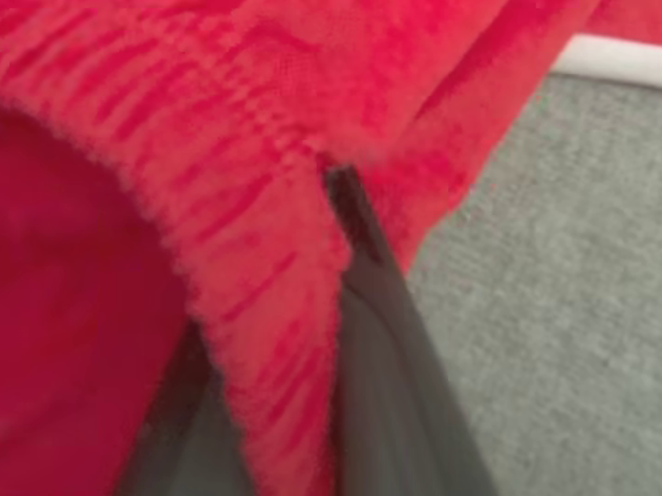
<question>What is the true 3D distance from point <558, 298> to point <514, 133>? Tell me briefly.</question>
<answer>approx 28 millimetres</answer>
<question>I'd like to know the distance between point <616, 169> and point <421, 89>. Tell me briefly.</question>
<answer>Close to 40 millimetres.</answer>
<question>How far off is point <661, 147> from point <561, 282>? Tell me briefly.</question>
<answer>Straight line: 30 millimetres.</answer>
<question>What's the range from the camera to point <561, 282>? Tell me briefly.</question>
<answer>Roughly 114 millimetres.</answer>
